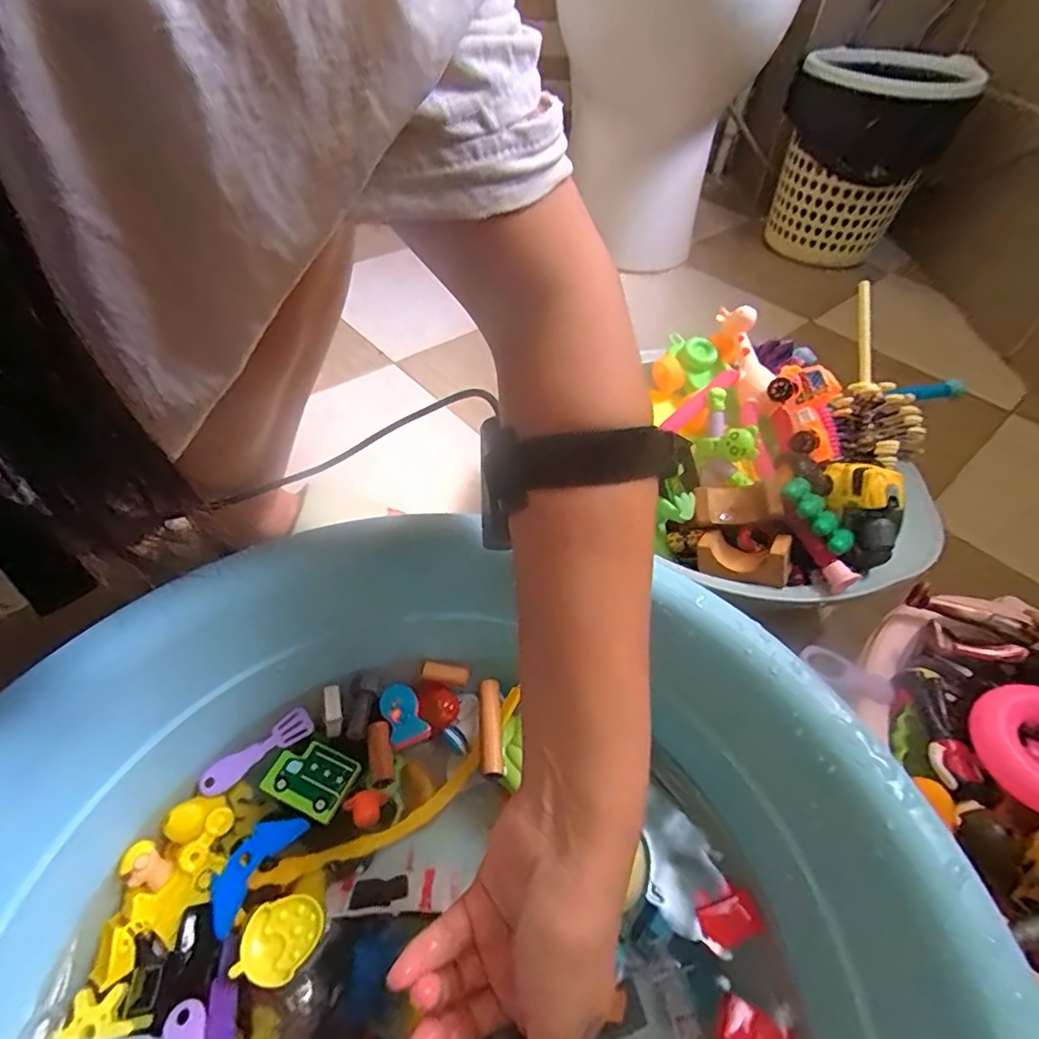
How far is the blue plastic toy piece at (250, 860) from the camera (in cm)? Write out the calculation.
Opposite edges: (300, 817), (212, 932)
Actual size ≈ 7.9 cm
Size in the image = √((300 − 212)² + (932 − 817)²) = 145 px
Focal length ≈ 540 px
Distance = focal length × actual size / size in the image = 540 × 7.9 / 145 = 29.4 cm
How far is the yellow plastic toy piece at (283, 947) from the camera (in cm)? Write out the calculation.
Opposite edges: (295, 893), (263, 989)
Actual size ≈ 5.1 cm
Size in the image = √((295 − 263)² + (989 − 893)²) = 101 px
Distance = focal length × actual size / size in the image = 540 × 5.1 / 101 = 27.3 cm
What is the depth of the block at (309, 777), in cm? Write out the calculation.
Opposite edges: (274, 759), (345, 799)
Actual size ≈ 4.8 cm
Size in the image = √((345 − 274)² + (799 − 759)²) = 81 px
Distance = focal length × actual size / size in the image = 540 × 4.8 / 81 = 32.0 cm
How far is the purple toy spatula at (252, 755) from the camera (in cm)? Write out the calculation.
Opposite edges: (198, 792), (310, 716)
Actual size ≈ 8.2 cm
Size in the image = √((310 − 198)² + (792 − 716)²) = 135 px
Distance = focal length × actual size / size in the image = 540 × 8.2 / 135 = 32.8 cm
